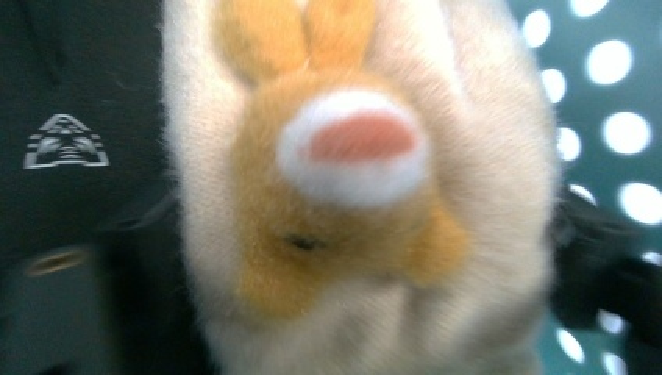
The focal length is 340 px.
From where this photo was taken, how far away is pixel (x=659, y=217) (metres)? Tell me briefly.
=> The depth of pixel (x=659, y=217) is 0.068 metres.
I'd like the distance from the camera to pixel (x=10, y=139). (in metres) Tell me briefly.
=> Pixel (x=10, y=139) lies at roughly 0.077 metres from the camera.
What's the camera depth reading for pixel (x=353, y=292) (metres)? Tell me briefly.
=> The image puts pixel (x=353, y=292) at a depth of 0.072 metres.
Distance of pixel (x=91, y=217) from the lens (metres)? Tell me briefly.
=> Judging by eye, pixel (x=91, y=217) is 0.074 metres from the camera.
